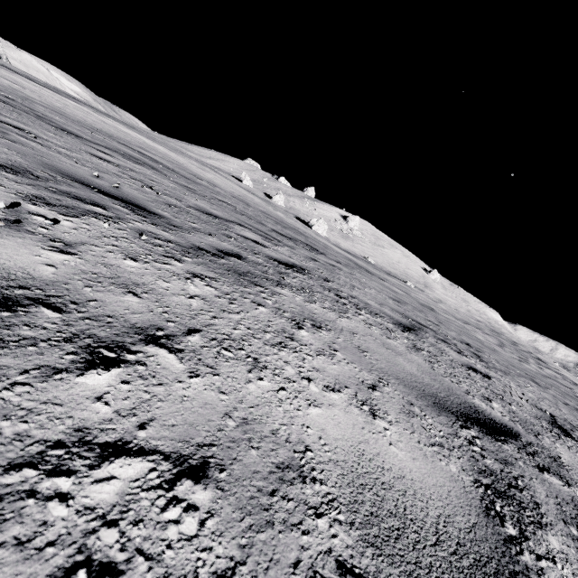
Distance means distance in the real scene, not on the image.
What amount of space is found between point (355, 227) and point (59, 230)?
69.9 meters

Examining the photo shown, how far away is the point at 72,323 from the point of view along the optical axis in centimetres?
115

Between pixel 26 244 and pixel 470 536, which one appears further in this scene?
pixel 26 244

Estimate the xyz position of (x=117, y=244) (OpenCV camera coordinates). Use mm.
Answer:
(-1190, -311, 2010)

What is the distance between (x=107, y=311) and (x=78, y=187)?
224cm

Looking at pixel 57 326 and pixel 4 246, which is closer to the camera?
pixel 57 326

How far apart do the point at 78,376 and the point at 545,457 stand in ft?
10.3

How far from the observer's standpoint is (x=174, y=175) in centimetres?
906

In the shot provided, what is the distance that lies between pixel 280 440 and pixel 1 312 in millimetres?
1119

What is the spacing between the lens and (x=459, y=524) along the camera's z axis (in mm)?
1146

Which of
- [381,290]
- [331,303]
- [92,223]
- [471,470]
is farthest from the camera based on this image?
[381,290]

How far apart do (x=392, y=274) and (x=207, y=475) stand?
49.5 meters

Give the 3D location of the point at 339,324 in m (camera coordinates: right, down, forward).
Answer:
(0.48, 0.34, 2.75)

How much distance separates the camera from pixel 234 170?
7488cm

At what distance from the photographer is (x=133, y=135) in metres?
17.6

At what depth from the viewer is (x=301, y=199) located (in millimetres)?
70375

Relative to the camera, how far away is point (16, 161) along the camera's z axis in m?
2.68

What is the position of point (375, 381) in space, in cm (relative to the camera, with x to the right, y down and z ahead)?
(57, 61, 191)

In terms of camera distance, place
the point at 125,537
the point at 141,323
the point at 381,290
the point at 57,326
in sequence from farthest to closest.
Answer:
the point at 381,290 > the point at 141,323 > the point at 57,326 > the point at 125,537

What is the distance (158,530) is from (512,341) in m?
58.4

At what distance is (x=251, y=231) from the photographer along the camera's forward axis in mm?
6160

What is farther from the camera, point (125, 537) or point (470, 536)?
point (470, 536)

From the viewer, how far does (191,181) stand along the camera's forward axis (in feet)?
32.3
